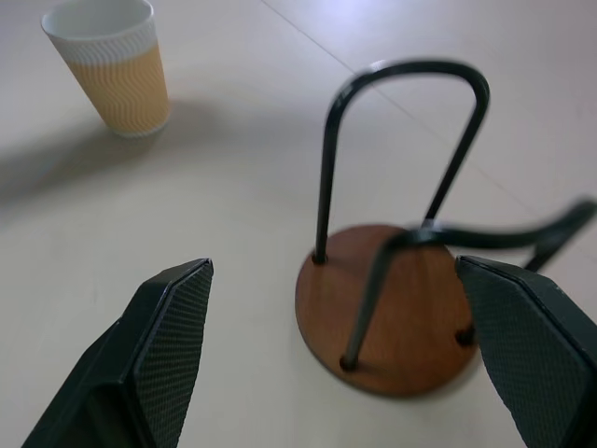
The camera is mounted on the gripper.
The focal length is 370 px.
Looking through the camera, the spot at (48, 186) is about 278 mm away.
The photo places the spot at (101, 351) at a depth of 62 mm.
Given the spot at (225, 126) and the spot at (536, 328), the farther one from the lens is the spot at (225, 126).
